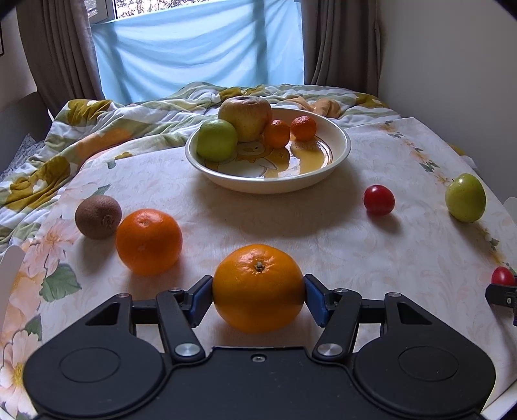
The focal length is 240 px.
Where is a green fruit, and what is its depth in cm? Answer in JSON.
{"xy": [216, 136], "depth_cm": 25.8}
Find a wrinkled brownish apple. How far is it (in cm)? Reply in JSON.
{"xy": [248, 114], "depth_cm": 27.5}
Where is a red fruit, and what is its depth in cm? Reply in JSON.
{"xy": [377, 199], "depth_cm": 20.9}
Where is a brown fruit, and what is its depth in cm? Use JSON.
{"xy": [99, 215], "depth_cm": 19.9}
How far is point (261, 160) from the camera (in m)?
0.286
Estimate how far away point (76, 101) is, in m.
0.780
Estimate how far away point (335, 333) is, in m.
0.070
